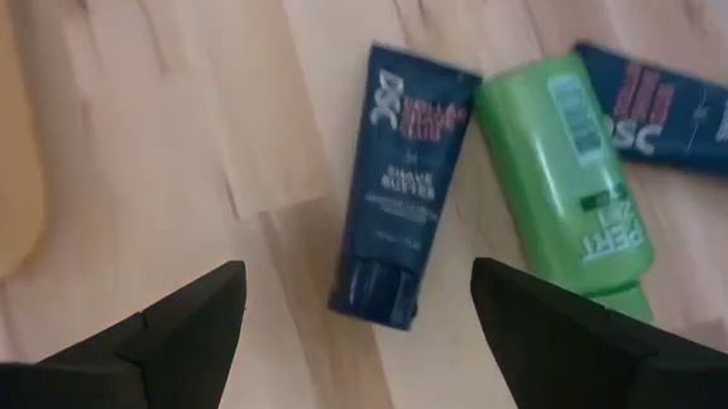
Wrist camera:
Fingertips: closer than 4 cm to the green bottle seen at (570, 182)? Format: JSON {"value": false}
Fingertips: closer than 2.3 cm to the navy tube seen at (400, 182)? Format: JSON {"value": false}
